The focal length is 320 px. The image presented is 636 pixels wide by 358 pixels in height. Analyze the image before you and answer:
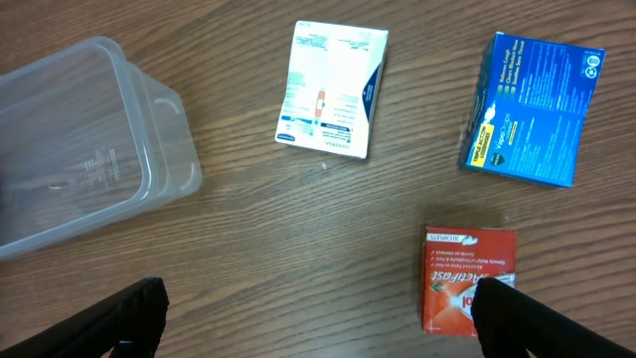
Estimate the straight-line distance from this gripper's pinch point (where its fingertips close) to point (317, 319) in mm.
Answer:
237

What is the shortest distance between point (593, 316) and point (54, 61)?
0.492 m

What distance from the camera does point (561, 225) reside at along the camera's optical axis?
10.93 inches

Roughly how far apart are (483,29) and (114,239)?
42.6 centimetres

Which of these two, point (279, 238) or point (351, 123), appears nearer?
point (351, 123)

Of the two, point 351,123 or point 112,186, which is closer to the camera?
point 351,123

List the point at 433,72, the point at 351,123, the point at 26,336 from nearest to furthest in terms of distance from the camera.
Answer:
the point at 351,123 → the point at 433,72 → the point at 26,336

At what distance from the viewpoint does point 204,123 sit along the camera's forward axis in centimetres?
33.5

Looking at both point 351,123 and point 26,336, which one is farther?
point 26,336

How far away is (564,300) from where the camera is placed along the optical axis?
275 mm

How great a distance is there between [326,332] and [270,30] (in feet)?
0.996

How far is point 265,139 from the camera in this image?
0.324 meters

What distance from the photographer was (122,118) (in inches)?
13.65

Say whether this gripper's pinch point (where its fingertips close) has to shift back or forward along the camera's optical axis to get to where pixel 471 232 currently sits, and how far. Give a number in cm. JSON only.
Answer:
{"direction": "forward", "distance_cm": 16.6}

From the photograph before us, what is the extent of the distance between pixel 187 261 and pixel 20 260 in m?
0.207

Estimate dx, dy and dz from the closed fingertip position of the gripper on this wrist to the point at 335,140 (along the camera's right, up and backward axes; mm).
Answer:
(18, 66, -181)

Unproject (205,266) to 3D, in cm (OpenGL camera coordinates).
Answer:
(-11.2, -9.0, -32.9)

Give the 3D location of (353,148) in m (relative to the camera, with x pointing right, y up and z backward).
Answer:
(0.032, 0.024, -0.273)

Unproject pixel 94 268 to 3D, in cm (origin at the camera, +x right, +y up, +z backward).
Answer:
(-24.0, -10.0, -34.9)

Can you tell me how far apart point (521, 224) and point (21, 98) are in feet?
1.517

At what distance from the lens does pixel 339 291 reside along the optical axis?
306 mm

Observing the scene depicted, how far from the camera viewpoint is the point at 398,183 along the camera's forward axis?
0.987ft

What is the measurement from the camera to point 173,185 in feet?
0.863

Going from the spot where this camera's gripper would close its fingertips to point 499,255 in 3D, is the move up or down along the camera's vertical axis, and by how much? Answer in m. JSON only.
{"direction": "down", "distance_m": 0.027}

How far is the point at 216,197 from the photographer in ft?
1.081

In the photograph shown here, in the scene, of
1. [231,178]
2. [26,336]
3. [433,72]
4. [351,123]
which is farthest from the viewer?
[26,336]

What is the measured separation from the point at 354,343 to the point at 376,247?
0.093m
